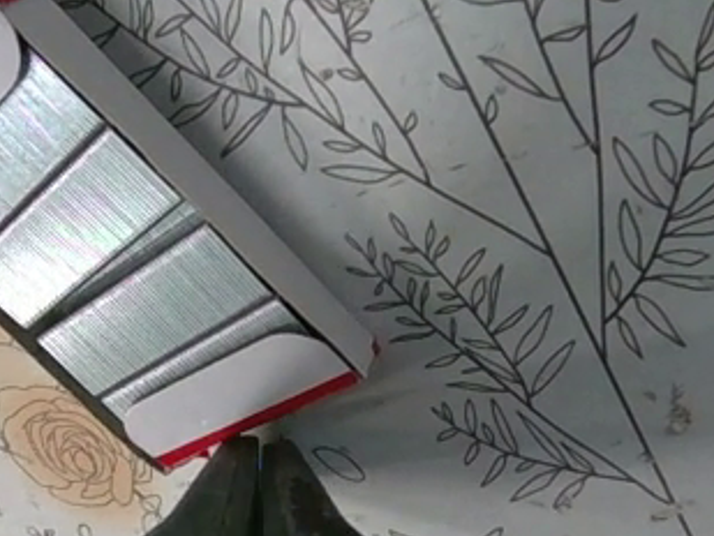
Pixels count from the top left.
Prompt: Where along the depth axis is the spot at pixel column 414, row 195, counting from the camera?
(A) 17.4 centimetres (B) 12.1 centimetres
Response: B

Prompt: Which is closer to the camera if you compare the spot at pixel column 70, row 504 and the spot at pixel column 190, row 326?
(A) the spot at pixel column 70, row 504 (B) the spot at pixel column 190, row 326
Response: B

Prompt: From the camera, how far is the spot at pixel column 507, row 343?
(A) 2.8 centimetres (B) 1.3 centimetres (C) 12.8 centimetres (D) 6.0 centimetres
Response: C

Prompt: i need the depth for the spot at pixel column 125, row 447
(A) 15.9 centimetres (B) 31.4 centimetres
Response: A

Prompt: Which is farther out, the spot at pixel column 294, row 63 or the spot at pixel column 54, row 407?
(A) the spot at pixel column 294, row 63 (B) the spot at pixel column 54, row 407
Response: B

Prompt: How much is the distance from the spot at pixel column 414, row 195 to the spot at pixel column 294, row 63, in centimeters?
Response: 2.1 centimetres

Prompt: Tell me how far it is between the spot at pixel column 125, row 447 and the spot at pixel column 190, row 326.
(A) 4.1 centimetres (B) 1.9 centimetres (C) 8.9 centimetres
Response: A

Prompt: The spot at pixel column 54, row 407 to the spot at pixel column 70, row 504, how far?
(A) 2.3 centimetres (B) 1.1 centimetres
Response: A

